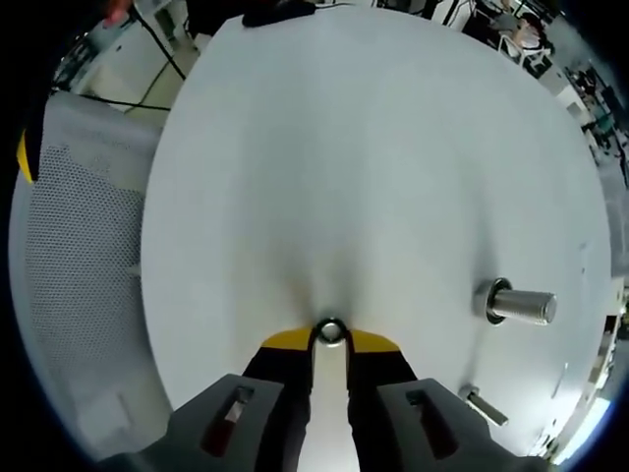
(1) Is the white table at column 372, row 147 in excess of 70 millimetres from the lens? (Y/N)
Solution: Y
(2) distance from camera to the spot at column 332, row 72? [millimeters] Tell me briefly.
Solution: 145 millimetres, roughly.
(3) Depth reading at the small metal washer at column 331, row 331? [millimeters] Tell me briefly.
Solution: 119 millimetres from the camera.
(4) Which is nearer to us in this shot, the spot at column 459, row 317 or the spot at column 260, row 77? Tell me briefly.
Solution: Should be the spot at column 459, row 317.
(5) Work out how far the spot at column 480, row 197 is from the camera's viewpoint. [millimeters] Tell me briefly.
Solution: I'd say 130 millimetres.
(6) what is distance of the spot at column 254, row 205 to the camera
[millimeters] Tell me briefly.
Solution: About 130 millimetres.
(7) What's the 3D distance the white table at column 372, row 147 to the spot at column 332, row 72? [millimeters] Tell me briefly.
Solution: approx 93 millimetres
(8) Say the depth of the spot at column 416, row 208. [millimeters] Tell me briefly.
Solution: Roughly 129 millimetres from the viewpoint.
